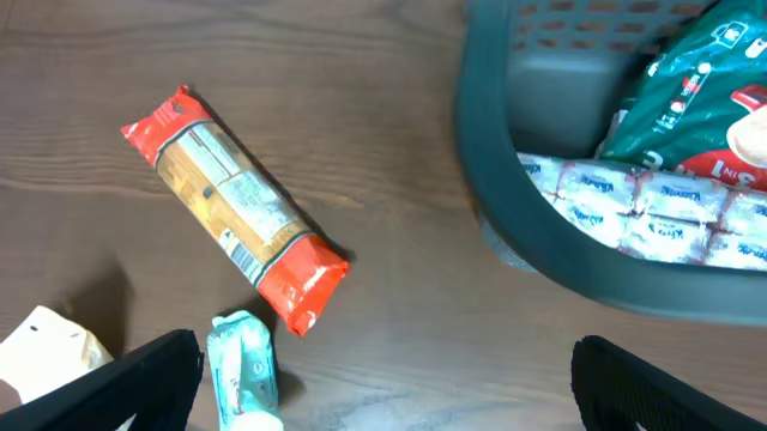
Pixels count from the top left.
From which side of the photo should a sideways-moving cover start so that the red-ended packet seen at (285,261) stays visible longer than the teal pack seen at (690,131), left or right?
Right
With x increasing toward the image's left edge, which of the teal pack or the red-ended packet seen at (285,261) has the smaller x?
The teal pack
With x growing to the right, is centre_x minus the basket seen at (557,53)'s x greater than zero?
No
